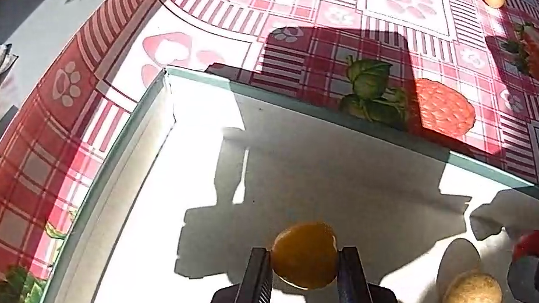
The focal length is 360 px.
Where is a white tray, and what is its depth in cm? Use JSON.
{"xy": [215, 163], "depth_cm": 15.3}
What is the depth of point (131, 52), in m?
0.16
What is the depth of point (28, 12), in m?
0.91
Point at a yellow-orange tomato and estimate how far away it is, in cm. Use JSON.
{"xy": [305, 247], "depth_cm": 11.6}
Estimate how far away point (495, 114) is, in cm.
20.4
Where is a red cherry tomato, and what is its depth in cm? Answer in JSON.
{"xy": [538, 242], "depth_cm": 11.5}
